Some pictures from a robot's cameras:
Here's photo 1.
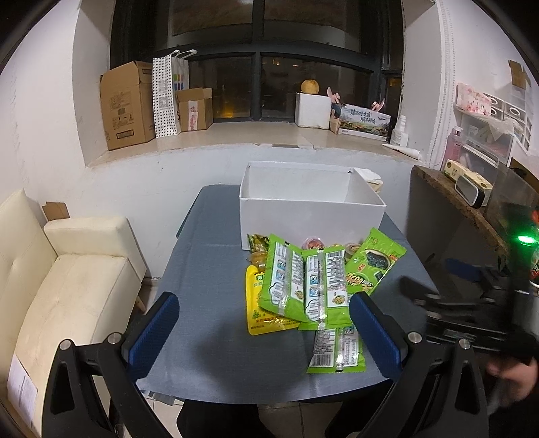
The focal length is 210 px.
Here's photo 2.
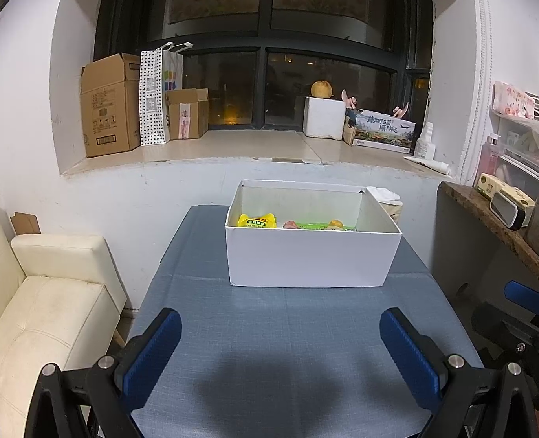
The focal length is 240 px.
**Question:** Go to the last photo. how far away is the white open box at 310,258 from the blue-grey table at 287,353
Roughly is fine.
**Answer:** Approximately 151 millimeters.

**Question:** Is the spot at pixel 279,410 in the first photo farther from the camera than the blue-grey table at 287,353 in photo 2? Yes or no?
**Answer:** Yes.

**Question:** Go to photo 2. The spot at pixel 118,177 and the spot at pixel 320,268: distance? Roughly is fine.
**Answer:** Approximately 660 millimeters.

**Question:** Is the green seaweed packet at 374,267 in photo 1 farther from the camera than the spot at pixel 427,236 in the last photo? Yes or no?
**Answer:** No.

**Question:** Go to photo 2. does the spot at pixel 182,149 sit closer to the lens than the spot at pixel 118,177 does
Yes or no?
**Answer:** No.

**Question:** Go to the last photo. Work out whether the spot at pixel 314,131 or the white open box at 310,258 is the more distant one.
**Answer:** The spot at pixel 314,131.

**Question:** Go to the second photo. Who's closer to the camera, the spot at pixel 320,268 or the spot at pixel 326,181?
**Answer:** The spot at pixel 320,268.

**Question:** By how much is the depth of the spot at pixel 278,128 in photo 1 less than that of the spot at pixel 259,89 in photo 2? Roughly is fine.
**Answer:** 158 millimeters.

